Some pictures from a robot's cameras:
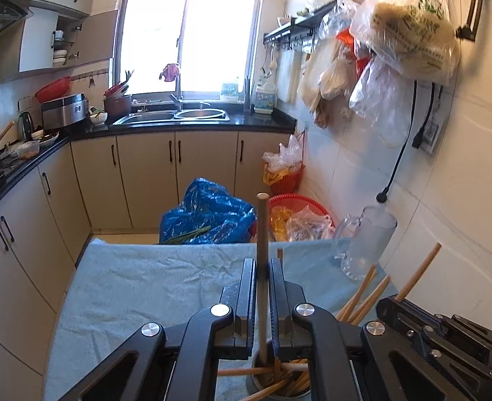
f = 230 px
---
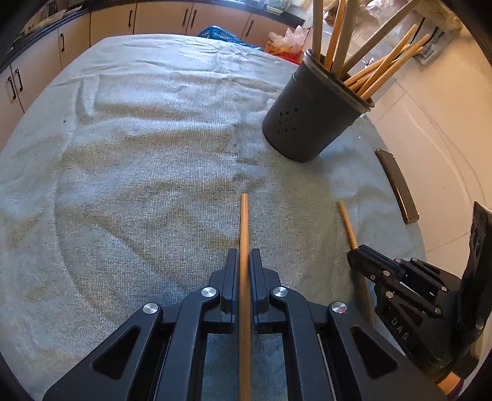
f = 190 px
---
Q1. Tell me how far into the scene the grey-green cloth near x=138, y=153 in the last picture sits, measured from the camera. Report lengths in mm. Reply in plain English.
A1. 135 mm.

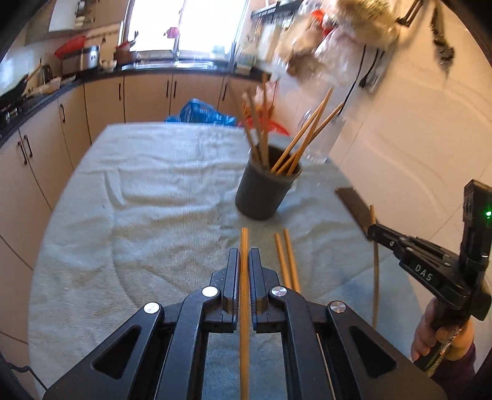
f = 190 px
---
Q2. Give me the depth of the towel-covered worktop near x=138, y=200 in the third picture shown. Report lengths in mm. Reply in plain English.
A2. Roughly 273 mm.

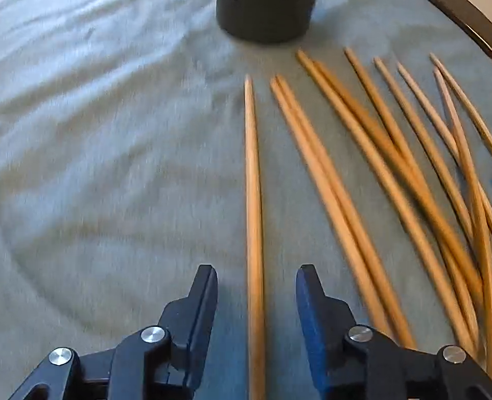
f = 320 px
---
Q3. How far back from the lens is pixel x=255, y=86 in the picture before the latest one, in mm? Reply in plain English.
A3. 1227 mm or so.

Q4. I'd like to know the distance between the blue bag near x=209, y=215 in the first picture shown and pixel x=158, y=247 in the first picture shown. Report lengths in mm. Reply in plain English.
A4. About 344 mm apart.

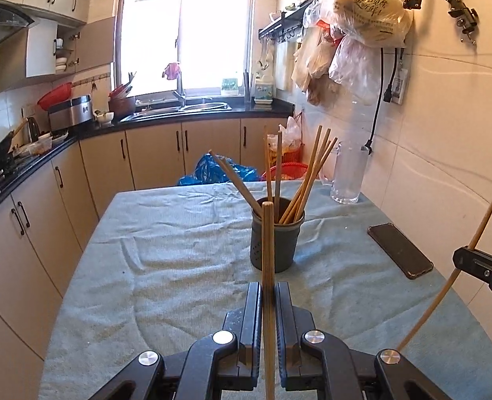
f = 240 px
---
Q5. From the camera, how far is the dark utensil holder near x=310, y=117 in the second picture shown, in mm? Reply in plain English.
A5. 145 mm.

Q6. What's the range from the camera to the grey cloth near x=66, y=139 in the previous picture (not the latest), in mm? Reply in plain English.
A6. Approximately 173 mm.

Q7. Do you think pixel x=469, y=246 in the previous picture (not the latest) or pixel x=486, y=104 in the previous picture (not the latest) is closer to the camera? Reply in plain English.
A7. Pixel x=469, y=246 in the previous picture (not the latest) is the nearer one.

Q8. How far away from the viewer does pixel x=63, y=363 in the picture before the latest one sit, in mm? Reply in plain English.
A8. Its depth is about 64 mm.

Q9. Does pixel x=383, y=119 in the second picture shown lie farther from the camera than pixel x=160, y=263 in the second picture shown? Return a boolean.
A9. True

